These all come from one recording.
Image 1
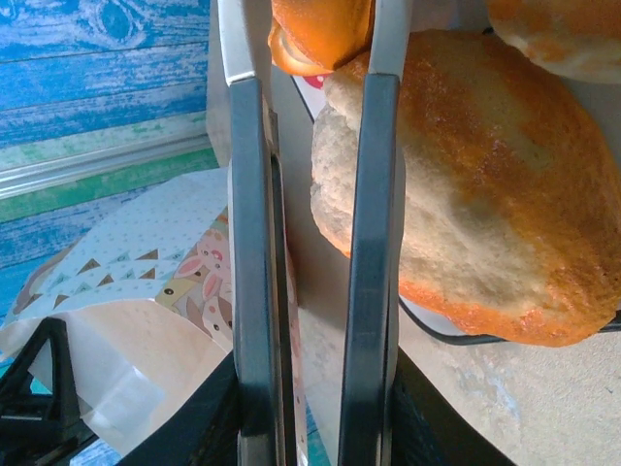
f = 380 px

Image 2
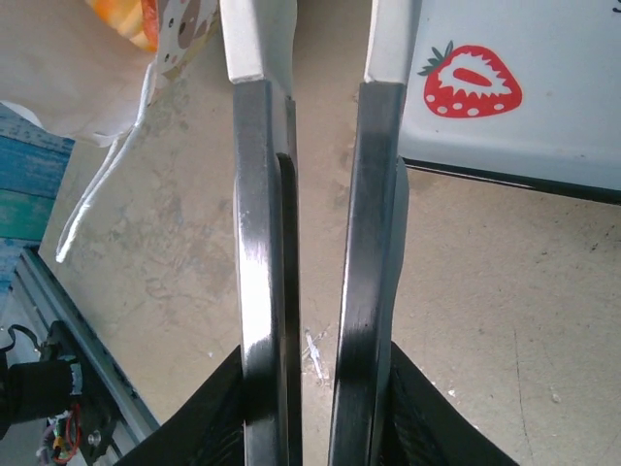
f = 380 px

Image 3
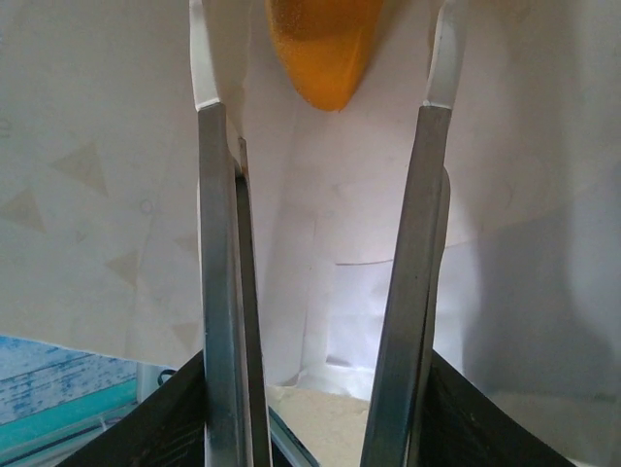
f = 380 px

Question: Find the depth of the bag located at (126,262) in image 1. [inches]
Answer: 10.4 inches

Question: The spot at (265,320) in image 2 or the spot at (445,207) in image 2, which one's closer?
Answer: the spot at (265,320) in image 2

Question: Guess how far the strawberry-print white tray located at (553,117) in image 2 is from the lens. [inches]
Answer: 7.9 inches

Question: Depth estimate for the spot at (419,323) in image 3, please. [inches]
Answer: 3.0 inches

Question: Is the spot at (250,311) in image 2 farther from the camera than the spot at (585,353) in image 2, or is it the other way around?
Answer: the spot at (585,353) in image 2

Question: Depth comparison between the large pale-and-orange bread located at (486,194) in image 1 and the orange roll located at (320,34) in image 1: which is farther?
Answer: the orange roll

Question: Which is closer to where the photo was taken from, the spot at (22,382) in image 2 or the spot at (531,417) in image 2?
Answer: the spot at (531,417) in image 2

